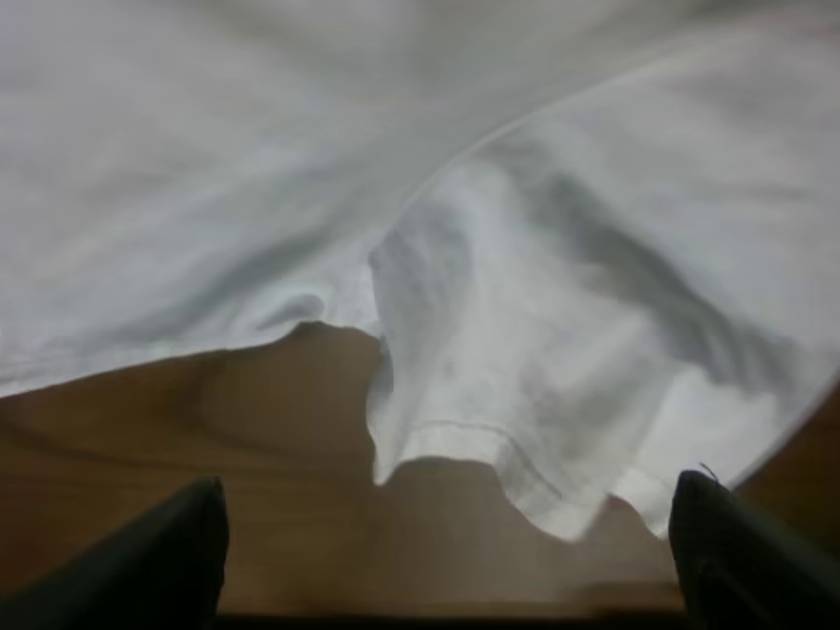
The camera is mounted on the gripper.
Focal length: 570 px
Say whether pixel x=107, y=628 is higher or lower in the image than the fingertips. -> Lower.
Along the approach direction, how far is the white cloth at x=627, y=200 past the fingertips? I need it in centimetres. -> About 9.0 cm.
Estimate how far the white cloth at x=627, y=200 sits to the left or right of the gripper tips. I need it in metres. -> 0.052 m right.
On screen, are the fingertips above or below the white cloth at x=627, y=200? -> Below.
